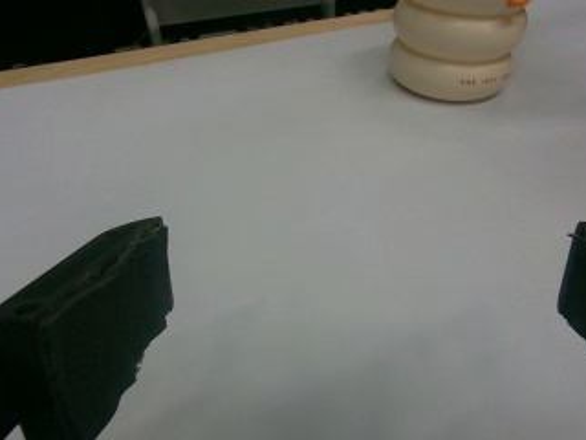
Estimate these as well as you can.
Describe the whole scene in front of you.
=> A mostly empty white surface stretches ahead, with a strip of light wood along its far edge and a dark area beyond. Near the top right stands a cream object made of rounded, stacked rings, with small lettering on its base and a bit of orange at the top of the view. Two dark gripper fingers with rough edges reach in from the left and right.
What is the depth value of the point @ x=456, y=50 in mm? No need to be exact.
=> about 280 mm
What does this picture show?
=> It shows a cream, ring-shaped stacked object on a white surface, seen between two dark gripper fingers.
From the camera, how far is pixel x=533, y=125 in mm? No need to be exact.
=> about 283 mm
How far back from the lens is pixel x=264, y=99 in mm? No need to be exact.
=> about 321 mm
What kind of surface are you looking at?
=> A plain white tabletop
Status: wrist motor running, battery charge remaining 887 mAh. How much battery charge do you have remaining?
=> I have 887 mAh of battery charge remaining.
